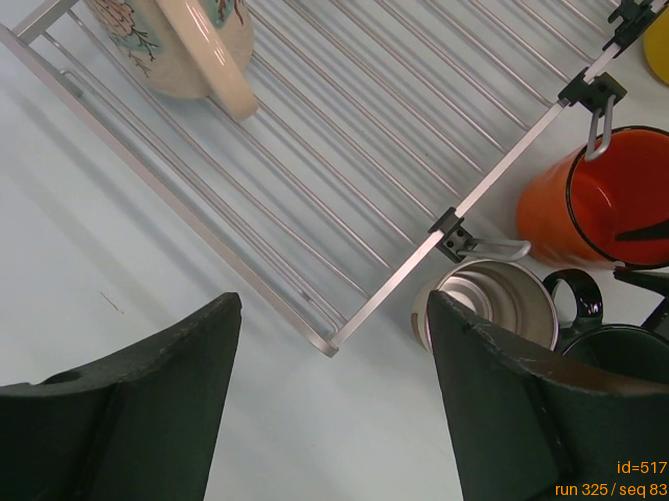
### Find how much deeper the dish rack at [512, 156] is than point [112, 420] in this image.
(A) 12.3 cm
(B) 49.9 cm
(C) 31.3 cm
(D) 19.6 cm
(D) 19.6 cm

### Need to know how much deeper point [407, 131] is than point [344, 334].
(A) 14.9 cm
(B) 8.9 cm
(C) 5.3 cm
(B) 8.9 cm

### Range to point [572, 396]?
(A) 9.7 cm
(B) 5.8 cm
(B) 5.8 cm

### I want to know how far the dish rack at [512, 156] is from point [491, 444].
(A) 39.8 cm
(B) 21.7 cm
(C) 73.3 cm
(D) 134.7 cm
(B) 21.7 cm

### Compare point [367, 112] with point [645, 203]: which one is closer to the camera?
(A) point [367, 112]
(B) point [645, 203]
(B) point [645, 203]

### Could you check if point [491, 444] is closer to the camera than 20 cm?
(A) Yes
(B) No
(A) Yes

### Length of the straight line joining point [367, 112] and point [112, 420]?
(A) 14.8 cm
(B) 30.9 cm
(B) 30.9 cm

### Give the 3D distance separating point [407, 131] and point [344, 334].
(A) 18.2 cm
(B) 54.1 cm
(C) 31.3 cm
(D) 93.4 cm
(A) 18.2 cm

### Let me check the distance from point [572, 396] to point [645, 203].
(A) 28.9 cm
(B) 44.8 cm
(A) 28.9 cm

